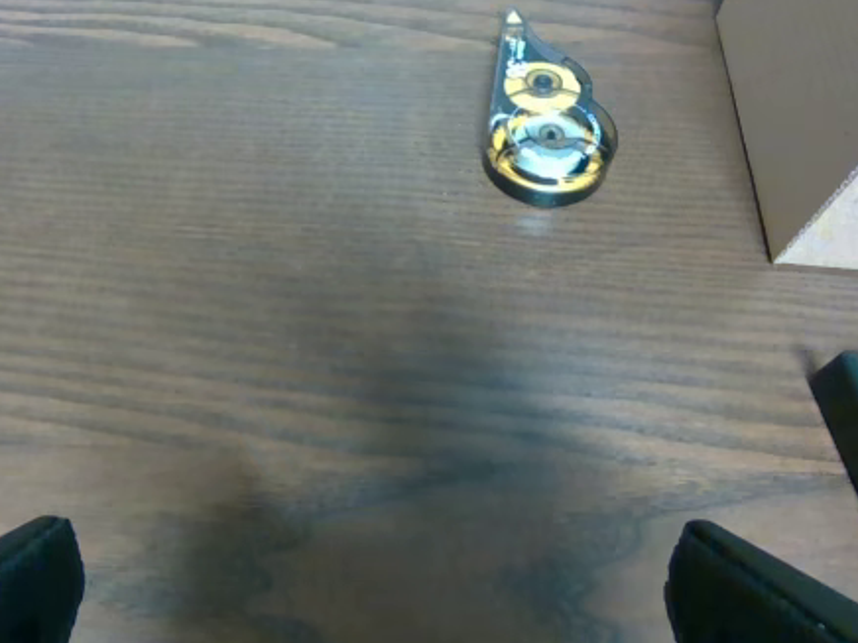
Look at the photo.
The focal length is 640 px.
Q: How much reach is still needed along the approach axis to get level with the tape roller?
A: about 16.2 centimetres
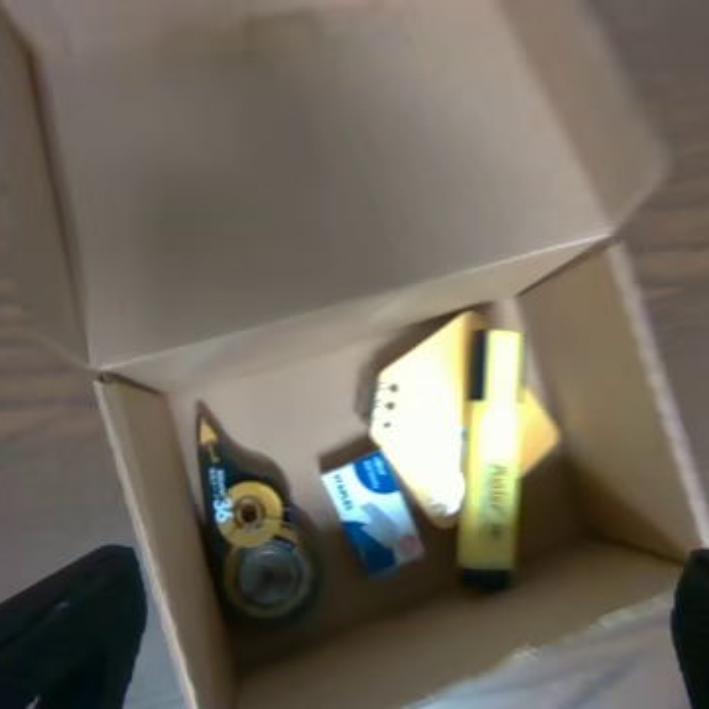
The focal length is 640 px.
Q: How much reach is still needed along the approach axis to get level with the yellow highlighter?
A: about 17.7 centimetres
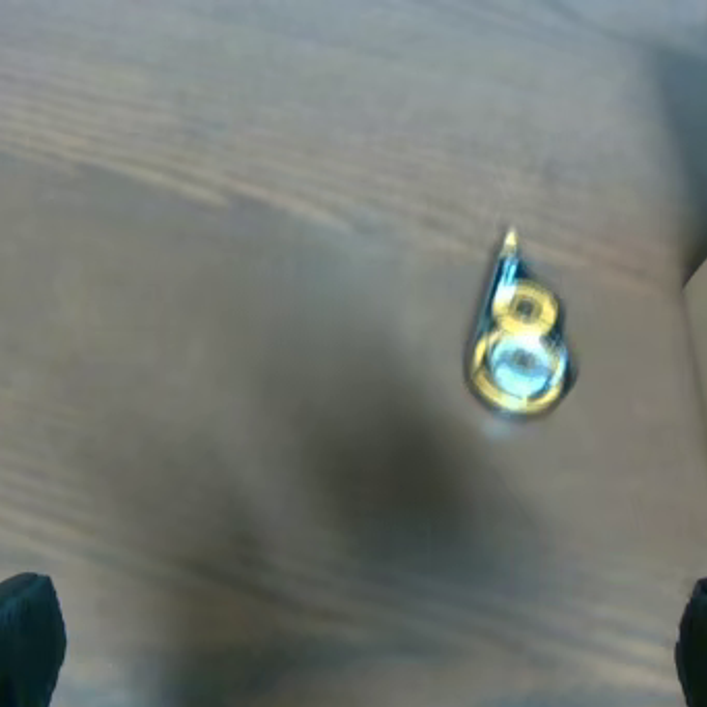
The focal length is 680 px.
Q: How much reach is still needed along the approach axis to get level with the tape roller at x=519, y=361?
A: about 18.7 centimetres
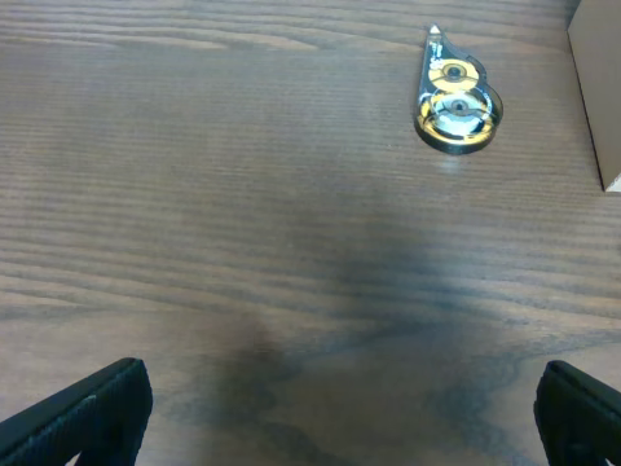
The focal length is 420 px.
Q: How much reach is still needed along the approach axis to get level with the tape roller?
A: about 16.2 centimetres
